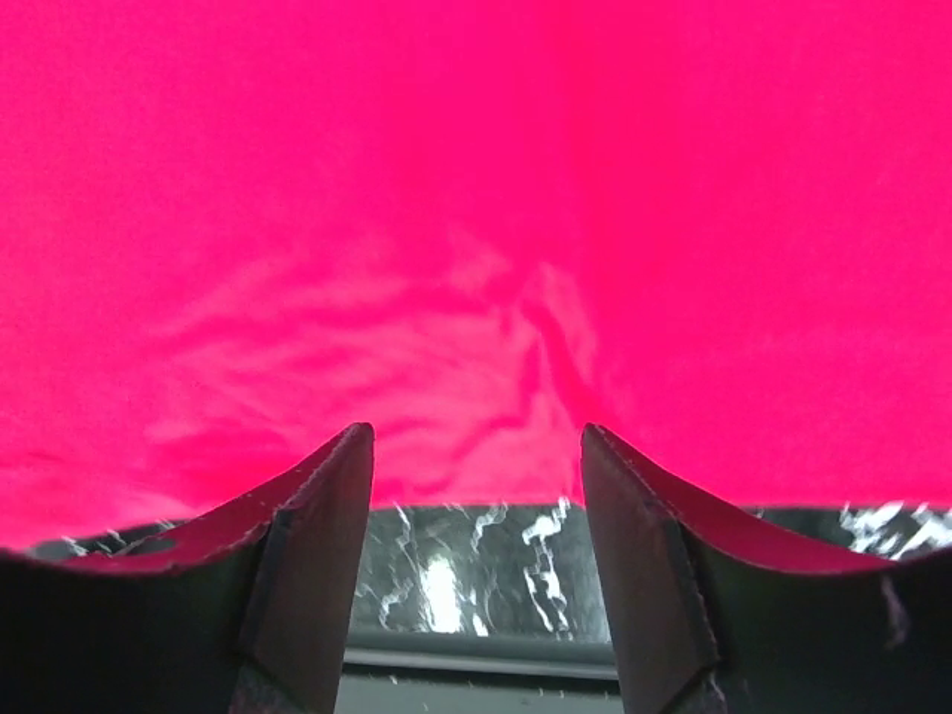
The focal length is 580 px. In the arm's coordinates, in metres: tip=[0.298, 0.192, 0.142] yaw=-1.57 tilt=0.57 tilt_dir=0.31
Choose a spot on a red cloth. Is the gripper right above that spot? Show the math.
Red cloth: at (478, 229)
Spot straight below the gripper: (533, 314)
Error right in the picture ≈ -0.026 m
Error up in the picture ≈ 0.039 m
Picture right, in the arm's axes = (cos(yaw), sin(yaw)) = (cos(-1.57), sin(-1.57)) = (0.001, -1.000)
Picture up, in the arm's axes = (-sin(yaw), cos(yaw)) = (1.000, 0.001)
Move = error right × picture right + error up × picture up = -0.026 × (0.001, -1.000) + 0.039 × (1.000, 0.001) = (0.039, 0.026) m
New position = tip + move = (0.298, 0.192) + (0.039, 0.026) = (0.337, 0.218) m
Length of the move = √(0.039² + 0.026²) = 0.047 m
Lined up (within 0.02 m)? 0.047 ≥ 0.02, so no
